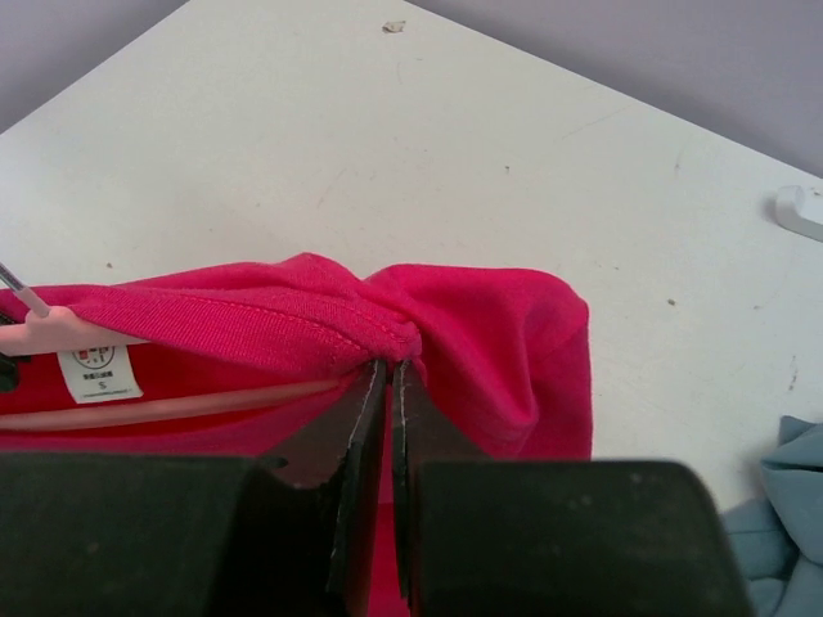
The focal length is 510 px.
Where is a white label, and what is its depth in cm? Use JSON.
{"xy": [100, 373], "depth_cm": 16.6}
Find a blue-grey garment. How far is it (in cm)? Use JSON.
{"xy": [787, 495], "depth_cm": 34.3}
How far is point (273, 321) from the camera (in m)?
0.141
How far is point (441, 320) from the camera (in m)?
0.163
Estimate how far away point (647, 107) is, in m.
0.554
